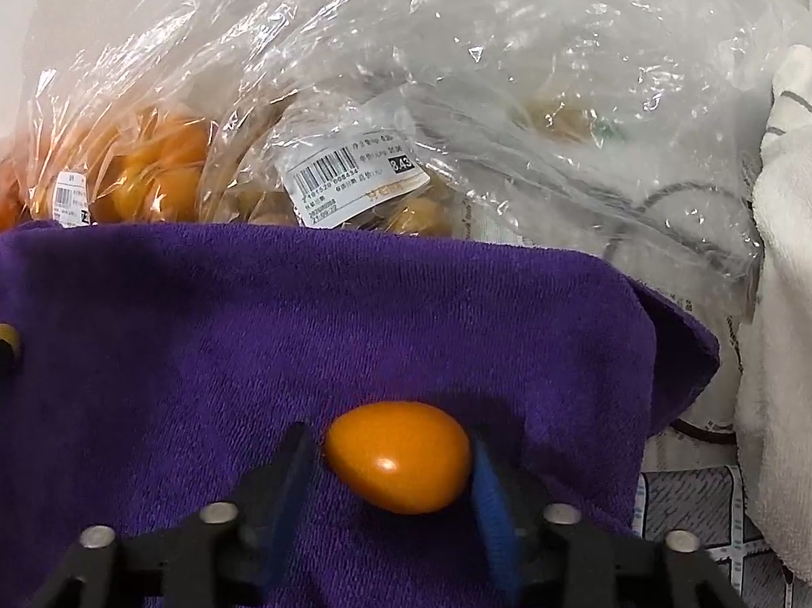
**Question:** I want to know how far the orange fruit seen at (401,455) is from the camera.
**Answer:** 10 centimeters.

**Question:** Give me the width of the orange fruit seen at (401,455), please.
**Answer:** 4 centimeters.

